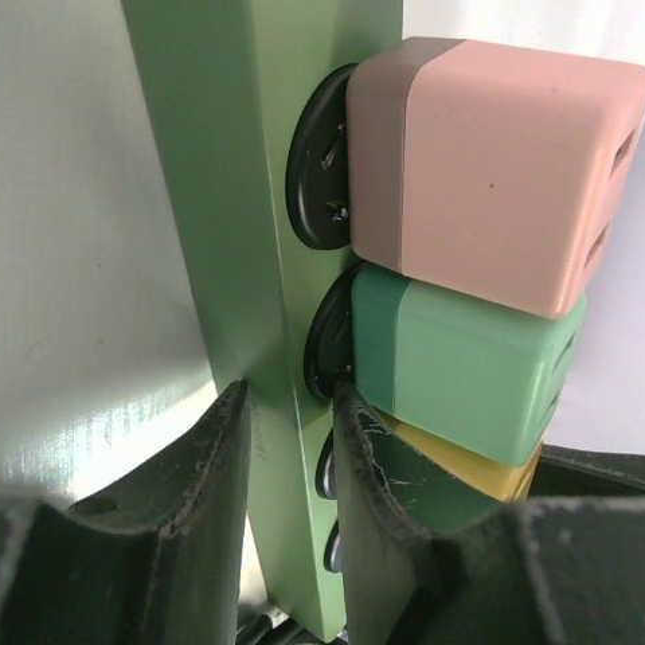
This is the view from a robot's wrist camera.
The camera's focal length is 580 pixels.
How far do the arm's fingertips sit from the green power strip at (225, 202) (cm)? Approximately 5.8 cm
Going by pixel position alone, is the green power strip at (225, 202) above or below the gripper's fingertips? Above
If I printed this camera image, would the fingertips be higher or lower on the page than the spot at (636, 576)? Higher
